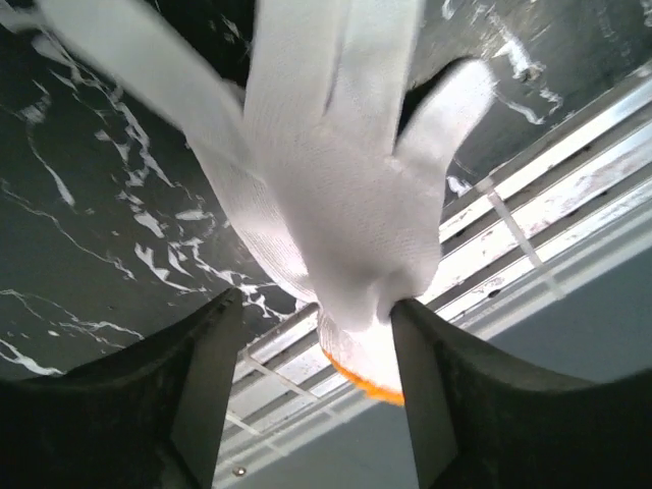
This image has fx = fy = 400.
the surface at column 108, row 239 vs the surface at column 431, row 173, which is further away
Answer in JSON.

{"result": "surface at column 108, row 239"}

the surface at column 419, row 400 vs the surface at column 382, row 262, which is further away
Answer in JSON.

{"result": "surface at column 382, row 262"}

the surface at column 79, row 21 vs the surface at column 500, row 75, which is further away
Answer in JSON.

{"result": "surface at column 500, row 75"}

